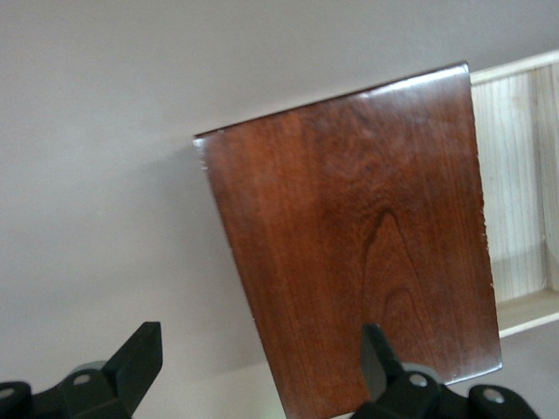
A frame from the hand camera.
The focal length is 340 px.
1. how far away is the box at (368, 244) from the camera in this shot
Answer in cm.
It's about 34.0cm away.
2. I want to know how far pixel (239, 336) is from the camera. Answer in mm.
594mm from the camera.
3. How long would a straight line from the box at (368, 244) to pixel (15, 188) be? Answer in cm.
Best guess: 52.2cm.
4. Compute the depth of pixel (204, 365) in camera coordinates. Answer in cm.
Somewhere near 60.3cm.
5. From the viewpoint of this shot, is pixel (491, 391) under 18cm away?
yes
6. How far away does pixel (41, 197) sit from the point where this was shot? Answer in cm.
Depth: 51.3cm.
